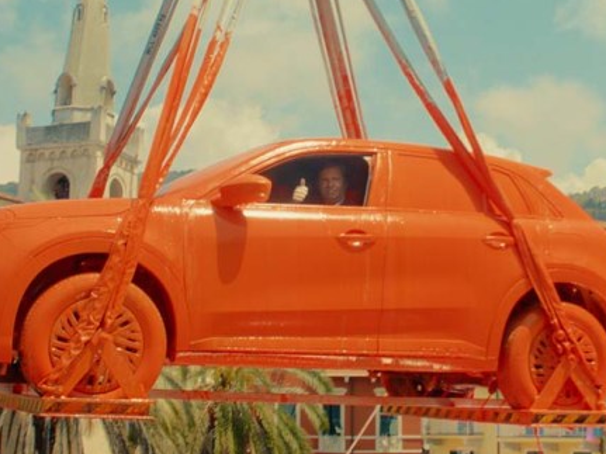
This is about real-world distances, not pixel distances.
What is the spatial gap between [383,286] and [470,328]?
2.11 ft

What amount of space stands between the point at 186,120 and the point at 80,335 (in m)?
1.44

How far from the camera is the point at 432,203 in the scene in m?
7.72

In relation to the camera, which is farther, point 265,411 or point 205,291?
point 265,411

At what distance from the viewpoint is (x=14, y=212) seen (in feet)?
23.1

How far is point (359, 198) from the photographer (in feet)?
26.0

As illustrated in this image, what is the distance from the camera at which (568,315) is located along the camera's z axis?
7.79 m

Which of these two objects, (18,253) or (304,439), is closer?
(18,253)

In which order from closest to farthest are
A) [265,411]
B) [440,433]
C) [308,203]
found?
[308,203], [265,411], [440,433]

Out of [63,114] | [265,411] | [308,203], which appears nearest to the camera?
[308,203]

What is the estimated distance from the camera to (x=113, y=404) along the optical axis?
21.8 feet

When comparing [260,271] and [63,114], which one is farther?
[63,114]

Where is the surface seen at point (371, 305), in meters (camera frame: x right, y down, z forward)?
(0.42, 0.48, 7.24)

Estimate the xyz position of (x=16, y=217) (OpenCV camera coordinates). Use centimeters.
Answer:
(-170, -6, 701)

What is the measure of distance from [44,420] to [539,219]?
2283cm

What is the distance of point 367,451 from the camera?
166ft

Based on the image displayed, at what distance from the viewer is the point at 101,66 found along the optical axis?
72.6 meters

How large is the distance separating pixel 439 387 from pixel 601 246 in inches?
72.7

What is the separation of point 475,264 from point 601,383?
1148 mm

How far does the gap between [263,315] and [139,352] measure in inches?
30.3

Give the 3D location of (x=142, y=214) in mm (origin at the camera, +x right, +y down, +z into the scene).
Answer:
(-925, -73, 6856)

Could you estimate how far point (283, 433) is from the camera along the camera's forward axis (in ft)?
124

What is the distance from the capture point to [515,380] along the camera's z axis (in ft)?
25.0
